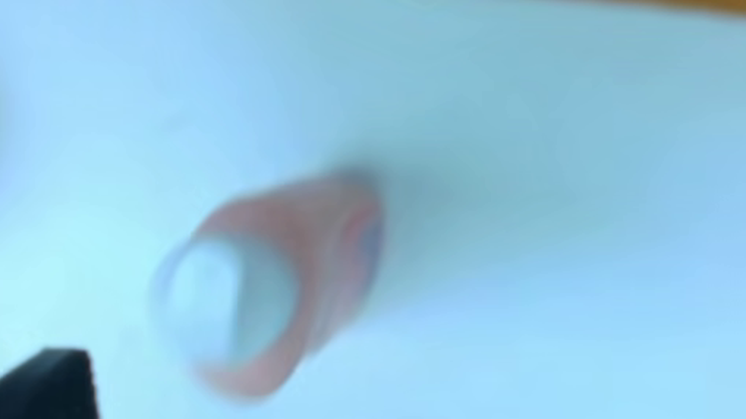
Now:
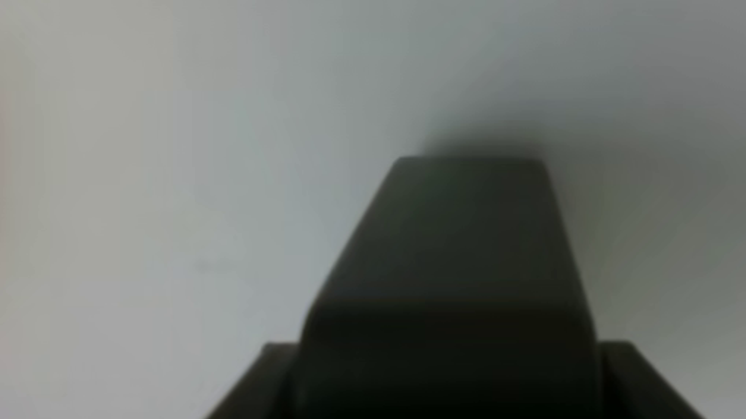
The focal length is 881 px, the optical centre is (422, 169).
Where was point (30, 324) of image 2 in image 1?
out of view
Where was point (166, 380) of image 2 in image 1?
out of view
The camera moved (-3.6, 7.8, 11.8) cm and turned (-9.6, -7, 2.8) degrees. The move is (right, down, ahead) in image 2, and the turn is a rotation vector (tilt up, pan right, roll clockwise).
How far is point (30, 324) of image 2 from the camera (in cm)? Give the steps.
Match in image 1: out of view, so can't triangulate
Estimated depth ≈ 22.8 cm
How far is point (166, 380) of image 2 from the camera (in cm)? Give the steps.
Match in image 1: out of view, so can't triangulate
Estimated depth ≈ 22.3 cm
